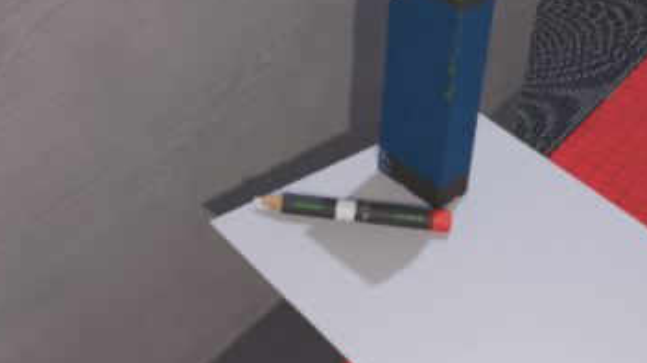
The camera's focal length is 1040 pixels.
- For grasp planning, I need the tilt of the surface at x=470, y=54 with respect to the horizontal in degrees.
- 90 degrees
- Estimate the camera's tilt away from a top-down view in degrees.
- 51 degrees
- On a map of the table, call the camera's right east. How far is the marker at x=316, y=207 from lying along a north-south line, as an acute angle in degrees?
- 83 degrees
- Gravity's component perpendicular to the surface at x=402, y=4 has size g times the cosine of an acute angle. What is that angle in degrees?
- 90 degrees
